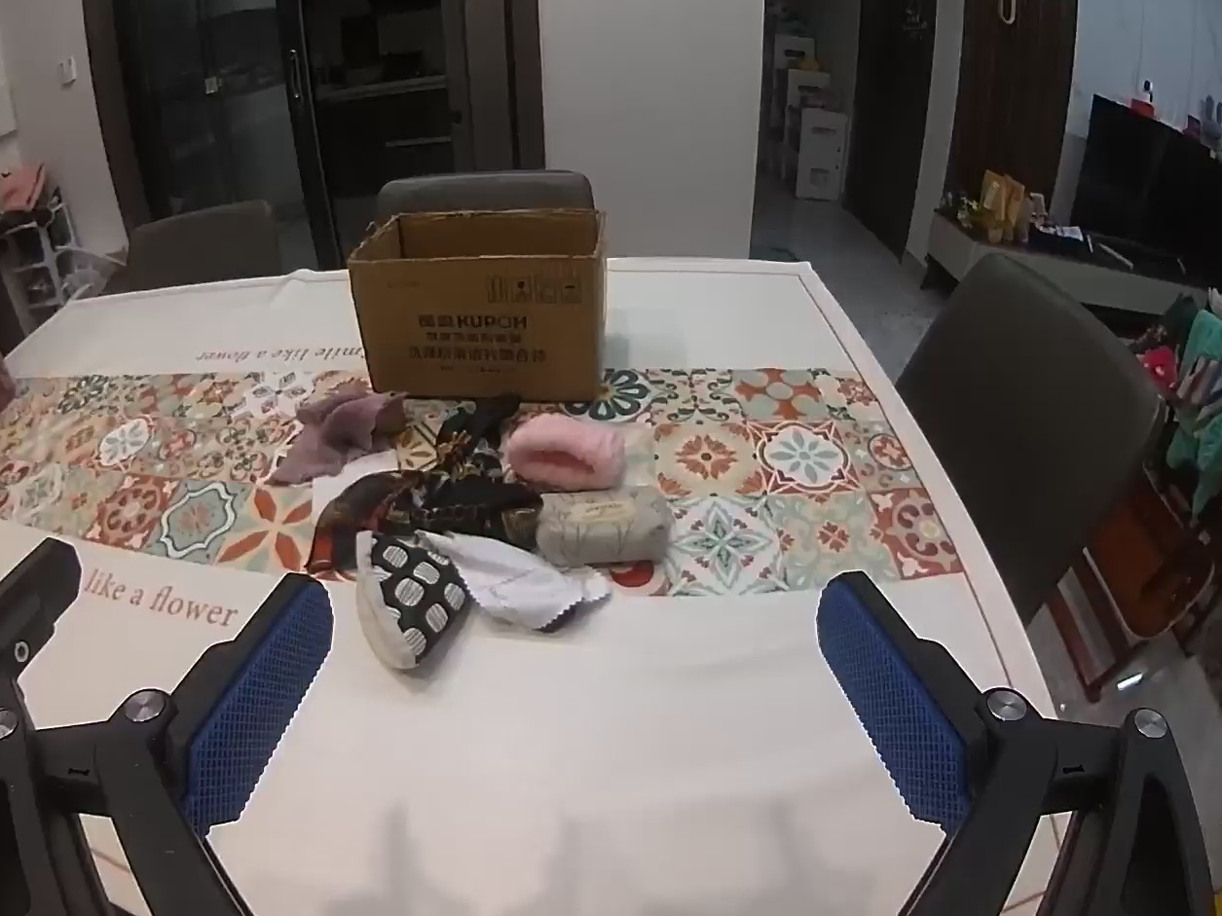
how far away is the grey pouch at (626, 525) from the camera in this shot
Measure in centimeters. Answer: Estimated at 41.4 cm.
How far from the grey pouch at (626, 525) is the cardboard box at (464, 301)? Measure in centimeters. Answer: I'd say 24.7 cm.
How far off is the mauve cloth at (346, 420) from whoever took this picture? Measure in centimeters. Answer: I'd estimate 50.8 cm.
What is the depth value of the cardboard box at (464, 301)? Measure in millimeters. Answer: Looks like 524 mm.
